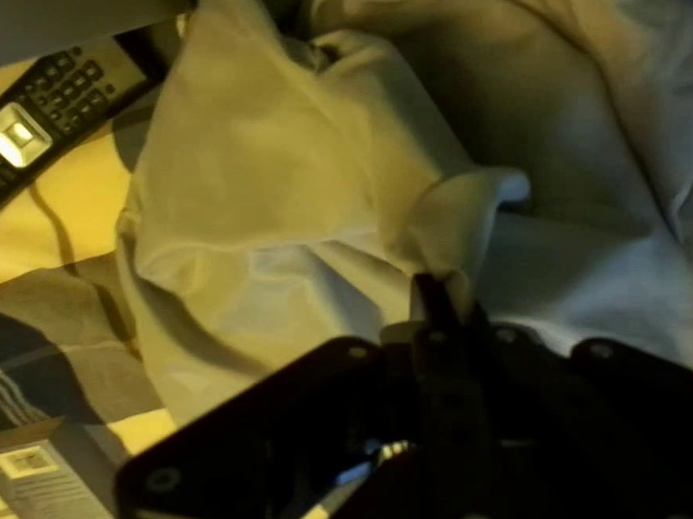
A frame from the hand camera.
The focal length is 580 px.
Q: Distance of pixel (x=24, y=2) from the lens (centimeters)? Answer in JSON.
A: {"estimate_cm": 17}
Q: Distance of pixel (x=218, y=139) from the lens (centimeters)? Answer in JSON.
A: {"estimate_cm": 26}
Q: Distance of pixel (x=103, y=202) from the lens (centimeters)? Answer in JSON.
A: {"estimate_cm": 36}
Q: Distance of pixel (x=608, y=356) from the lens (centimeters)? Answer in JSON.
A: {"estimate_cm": 12}
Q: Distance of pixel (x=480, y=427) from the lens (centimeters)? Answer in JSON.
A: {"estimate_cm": 9}
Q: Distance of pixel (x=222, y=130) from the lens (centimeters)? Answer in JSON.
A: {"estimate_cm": 26}
